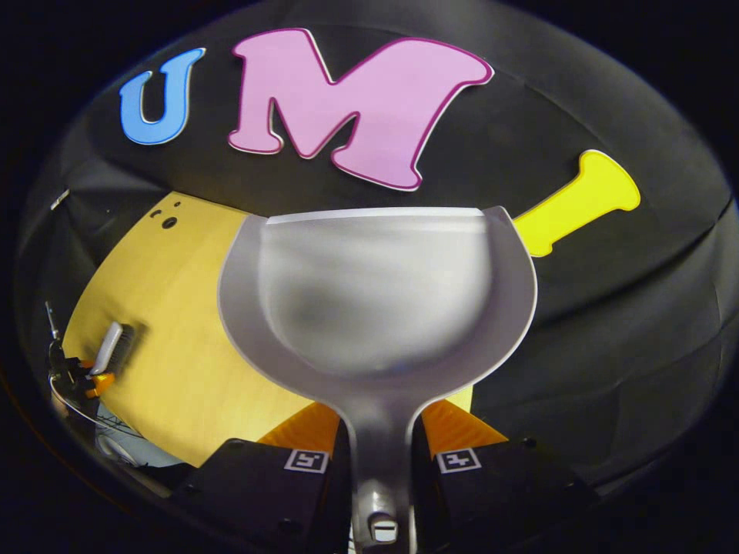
Q1. Give me the range from the camera to the surface at [276, 275]. (Unit: cm)
A1. 18.2

Q2. what depth is the surface at [459, 288] at
(Unit: cm)
A2. 16.7

Q3. Say the depth of the surface at [399, 460]. (Unit: cm)
A3. 7.4

Q4. How far is the surface at [427, 253] from where the picture was taken? (Unit: cm)
A4. 17.8

Q5. At what distance from the camera does the surface at [492, 329] appear? (Unit: cm)
A5. 14.1

Q6. Which has the larger distance to the camera, the surface at [377, 452] or the surface at [197, 278]?
A6. surface at [197, 278]

Q7. dist the surface at [399, 460] to the surface at [197, 278]? (Unit: cm)
A7. 39.5

